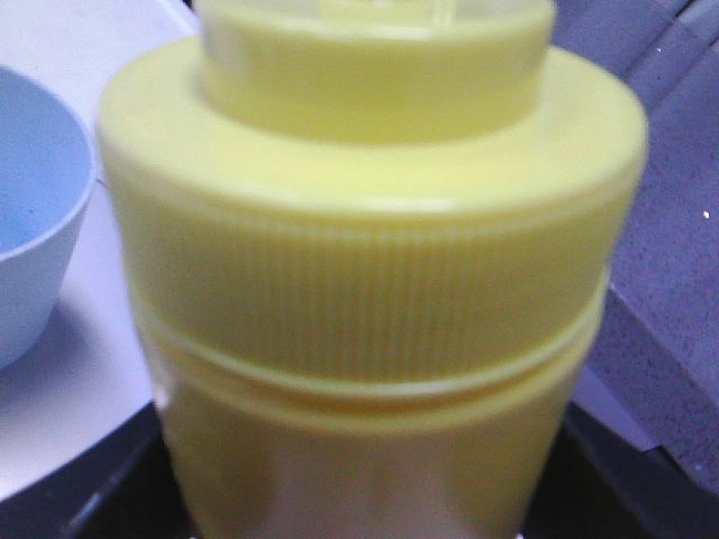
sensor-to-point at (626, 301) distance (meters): 0.284
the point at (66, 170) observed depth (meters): 0.160
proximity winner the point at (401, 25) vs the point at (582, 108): point at (401, 25)
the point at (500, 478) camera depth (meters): 0.073
